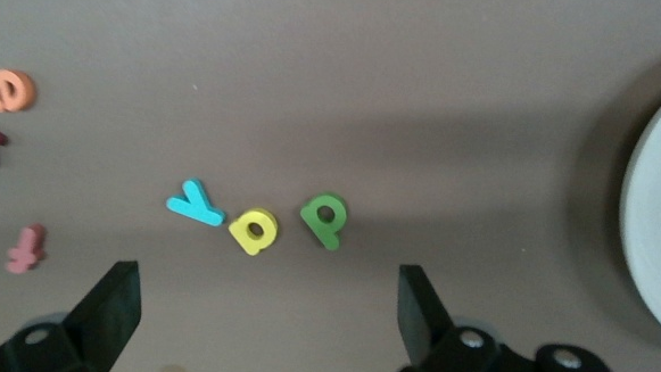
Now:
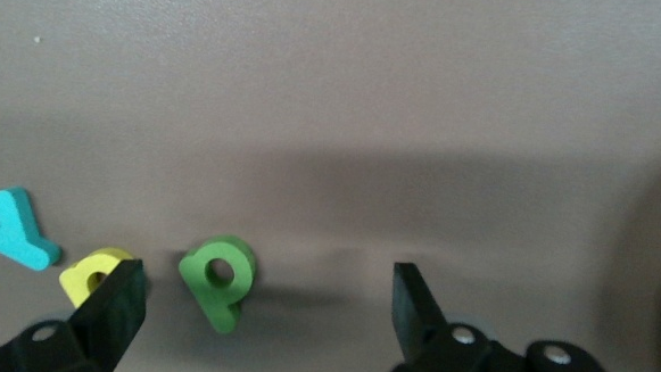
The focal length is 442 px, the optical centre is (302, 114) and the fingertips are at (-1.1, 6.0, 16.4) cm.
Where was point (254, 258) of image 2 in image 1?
[345, 203]
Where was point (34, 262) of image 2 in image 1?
[213, 221]
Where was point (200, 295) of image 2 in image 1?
[316, 229]
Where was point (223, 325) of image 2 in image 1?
[332, 245]
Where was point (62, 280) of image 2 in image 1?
[230, 230]
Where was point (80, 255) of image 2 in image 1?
[237, 214]
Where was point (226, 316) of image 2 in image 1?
[333, 240]
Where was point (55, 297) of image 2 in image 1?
[228, 241]
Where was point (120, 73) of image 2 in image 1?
[243, 82]
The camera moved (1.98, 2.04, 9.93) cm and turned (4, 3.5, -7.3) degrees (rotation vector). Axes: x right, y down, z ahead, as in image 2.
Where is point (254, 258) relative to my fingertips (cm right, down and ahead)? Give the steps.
Match in image 1: (345, 203)
Lens distortion: small
Corrected for the turn = (345, 203) rotated by (-4, -3.5, 7.3) degrees = (305, 238)
Shift in x = 305 − 254 = 51 px
Pixels from centre = 305 − 302 = 3 px
Depth = (focal length × move right − pixels from centre × move ahead) / shift = (442 × 1.98 − 3 × 9.93) / 51 = (875.16 − 29.79) / 51 = 845.37 / 51 = 16.6 cm
Right of the camera = (x − centre x) × depth / focal length = (254 − 302) × 16.6 / 442 = -1.8 cm
Down from the camera = (y − centre y) × depth / focal length = (258 − 114) × 16.6 / 442 = 5.4 cm
Offset = (right, down, depth) − fingertips = (-1.8, 5.4, 16.6) − (-1.1, 6.0, 16.4) = (-0.7, -0.6, 0.2) cm
Between the fingers? yes
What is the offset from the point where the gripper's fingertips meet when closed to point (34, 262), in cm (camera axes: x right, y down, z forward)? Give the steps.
Match in image 1: (213, 221)
Lens distortion: small
Corrected for the turn = (213, 221) rotated by (-4, -3.5, 7.3) degrees = (167, 242)
Shift in x = 167 − 34 = 133 px
Pixels from centre = 167 − 302 = -135 px
Depth = (focal length × move right − pixels from centre × move ahead) / shift = (442 × 1.98 − (-135) × 9.93) / 133 = (875.16 − (-1340.55)) / 133 = 2215.71 / 133 = 16.7 cm
Right of the camera = (x − centre x) × depth / focal length = (34 − 302) × 16.7 / 442 = -10.1 cm
Down from the camera = (y − centre y) × depth / focal length = (262 − 114) × 16.7 / 442 = 5.6 cm
Offset = (right, down, depth) − fingertips = (-10.1, 5.6, 16.7) − (-1.1, 6.0, 16.4) = (-9.0, -0.4, 0.3) cm
Between the fingers? no
